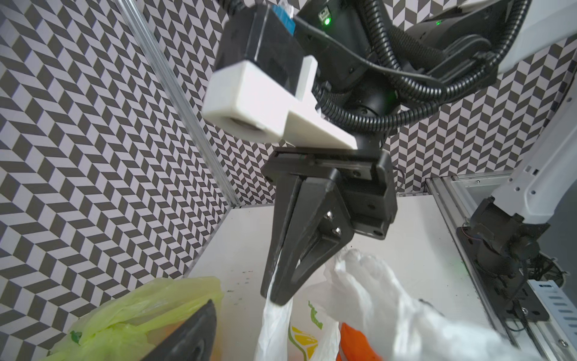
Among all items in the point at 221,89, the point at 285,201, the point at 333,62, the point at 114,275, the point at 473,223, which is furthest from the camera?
the point at 114,275

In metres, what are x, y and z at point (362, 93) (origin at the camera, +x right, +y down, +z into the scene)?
(0.051, -0.081, 0.177)

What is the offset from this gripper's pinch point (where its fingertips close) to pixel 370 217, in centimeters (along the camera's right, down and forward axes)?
(5.2, -3.2, 6.4)

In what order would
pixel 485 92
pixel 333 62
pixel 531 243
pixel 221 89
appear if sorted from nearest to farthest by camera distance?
pixel 221 89 < pixel 333 62 < pixel 531 243 < pixel 485 92

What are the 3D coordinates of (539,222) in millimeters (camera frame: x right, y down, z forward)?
(331, 38, 284)

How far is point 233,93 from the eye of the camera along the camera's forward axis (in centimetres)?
8.0

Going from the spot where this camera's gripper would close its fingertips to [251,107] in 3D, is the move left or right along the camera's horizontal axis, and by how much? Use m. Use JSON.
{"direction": "left", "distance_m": 0.022}

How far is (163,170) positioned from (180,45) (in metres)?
0.31

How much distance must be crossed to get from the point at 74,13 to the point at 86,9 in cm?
2.8

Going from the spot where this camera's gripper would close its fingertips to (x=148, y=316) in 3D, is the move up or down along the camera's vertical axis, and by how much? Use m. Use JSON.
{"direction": "down", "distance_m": 0.127}

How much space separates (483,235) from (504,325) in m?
0.14

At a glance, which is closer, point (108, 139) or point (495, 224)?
point (495, 224)

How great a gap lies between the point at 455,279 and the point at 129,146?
2.496 ft

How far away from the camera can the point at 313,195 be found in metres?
0.13

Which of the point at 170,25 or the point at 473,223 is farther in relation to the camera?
the point at 170,25

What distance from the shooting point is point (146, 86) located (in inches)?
20.44

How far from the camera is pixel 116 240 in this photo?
435 millimetres

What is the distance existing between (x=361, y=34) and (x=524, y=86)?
0.56 meters

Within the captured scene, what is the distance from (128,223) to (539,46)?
27.38 inches

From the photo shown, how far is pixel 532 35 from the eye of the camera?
0.17m

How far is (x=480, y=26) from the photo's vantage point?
0.16 meters

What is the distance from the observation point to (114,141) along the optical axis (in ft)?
1.46

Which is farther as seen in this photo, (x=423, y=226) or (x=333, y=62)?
(x=423, y=226)

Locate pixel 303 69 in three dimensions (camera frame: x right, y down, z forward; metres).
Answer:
(0.000, -0.059, 0.104)

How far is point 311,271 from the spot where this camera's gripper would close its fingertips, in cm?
5.5

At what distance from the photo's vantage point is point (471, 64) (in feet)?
0.51

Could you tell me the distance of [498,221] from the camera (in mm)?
317
